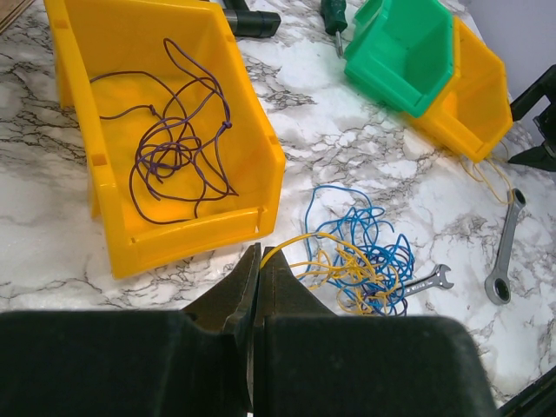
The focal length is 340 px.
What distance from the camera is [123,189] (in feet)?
0.827

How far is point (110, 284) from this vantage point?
22.9cm

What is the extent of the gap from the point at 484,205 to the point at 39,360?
57.2 cm

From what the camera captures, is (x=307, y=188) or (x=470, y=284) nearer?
(x=307, y=188)

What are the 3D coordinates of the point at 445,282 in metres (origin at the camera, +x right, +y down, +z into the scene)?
(0.191, 0.081, 0.392)

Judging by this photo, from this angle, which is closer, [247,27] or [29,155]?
[29,155]

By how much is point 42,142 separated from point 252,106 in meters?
0.152

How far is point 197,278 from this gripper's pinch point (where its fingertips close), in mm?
128

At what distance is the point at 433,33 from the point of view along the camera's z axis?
501 mm

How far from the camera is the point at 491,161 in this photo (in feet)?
1.841

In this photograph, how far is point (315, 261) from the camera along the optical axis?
31.7cm

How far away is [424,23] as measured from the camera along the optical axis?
0.501 m

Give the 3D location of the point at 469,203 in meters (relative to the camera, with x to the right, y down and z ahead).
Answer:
(0.270, -0.013, 0.482)

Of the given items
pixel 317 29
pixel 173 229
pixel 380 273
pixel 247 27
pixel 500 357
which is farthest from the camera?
pixel 317 29

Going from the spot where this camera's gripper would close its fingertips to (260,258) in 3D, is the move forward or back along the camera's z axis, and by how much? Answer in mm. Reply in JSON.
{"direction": "back", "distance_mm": 22}

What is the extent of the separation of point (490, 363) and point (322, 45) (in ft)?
1.438

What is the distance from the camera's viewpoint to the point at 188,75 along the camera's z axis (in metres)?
0.306

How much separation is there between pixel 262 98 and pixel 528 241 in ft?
1.546

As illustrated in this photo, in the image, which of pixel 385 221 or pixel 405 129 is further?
pixel 405 129

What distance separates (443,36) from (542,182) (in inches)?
14.34

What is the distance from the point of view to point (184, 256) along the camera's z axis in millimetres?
229

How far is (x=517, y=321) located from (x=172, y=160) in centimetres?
46.7

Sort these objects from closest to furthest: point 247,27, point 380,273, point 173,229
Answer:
point 173,229 < point 380,273 < point 247,27

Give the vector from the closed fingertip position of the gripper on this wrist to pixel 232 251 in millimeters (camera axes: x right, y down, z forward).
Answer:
(-33, 13, 131)

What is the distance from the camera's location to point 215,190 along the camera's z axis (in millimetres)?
269

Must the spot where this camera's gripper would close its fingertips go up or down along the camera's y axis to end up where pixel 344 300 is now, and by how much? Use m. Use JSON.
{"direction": "down", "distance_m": 0.063}

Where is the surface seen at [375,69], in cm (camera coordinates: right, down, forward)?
(11.6, -17.5, 41.2)
